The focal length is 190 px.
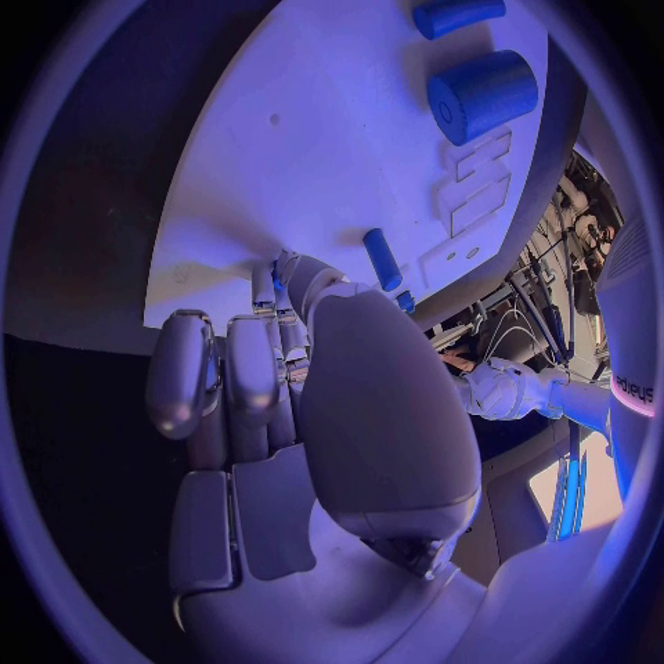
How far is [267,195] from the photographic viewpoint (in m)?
0.10

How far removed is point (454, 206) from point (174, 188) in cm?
19.6

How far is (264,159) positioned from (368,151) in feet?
0.20

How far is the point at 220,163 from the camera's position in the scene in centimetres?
7.1

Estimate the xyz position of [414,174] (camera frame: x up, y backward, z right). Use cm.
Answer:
(9.1, -10.8, 6.3)

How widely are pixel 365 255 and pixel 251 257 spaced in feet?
0.34

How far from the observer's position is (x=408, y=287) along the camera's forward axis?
254 mm

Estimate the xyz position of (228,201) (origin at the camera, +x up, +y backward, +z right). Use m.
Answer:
(0.060, -0.089, -0.056)

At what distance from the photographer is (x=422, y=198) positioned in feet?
0.42

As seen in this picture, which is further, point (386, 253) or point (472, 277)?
point (472, 277)

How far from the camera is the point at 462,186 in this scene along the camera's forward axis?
0.11 meters

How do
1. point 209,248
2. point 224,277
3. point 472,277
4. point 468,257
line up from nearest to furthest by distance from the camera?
1. point 209,248
2. point 224,277
3. point 468,257
4. point 472,277

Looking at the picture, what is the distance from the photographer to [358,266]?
0.18 meters

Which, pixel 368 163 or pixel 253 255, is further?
pixel 253 255

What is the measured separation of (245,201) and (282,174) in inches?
0.99

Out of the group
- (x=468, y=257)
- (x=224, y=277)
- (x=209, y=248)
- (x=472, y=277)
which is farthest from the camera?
(x=472, y=277)

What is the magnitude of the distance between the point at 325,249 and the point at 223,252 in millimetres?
81

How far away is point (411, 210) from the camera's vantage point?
13.8cm

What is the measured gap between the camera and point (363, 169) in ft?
0.33

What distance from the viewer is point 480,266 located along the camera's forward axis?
0.985ft

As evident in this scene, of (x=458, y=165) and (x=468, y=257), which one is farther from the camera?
(x=468, y=257)

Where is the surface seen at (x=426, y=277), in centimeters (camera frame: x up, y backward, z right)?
(6.5, -25.0, 14.8)

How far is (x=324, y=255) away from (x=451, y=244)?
16.3 centimetres
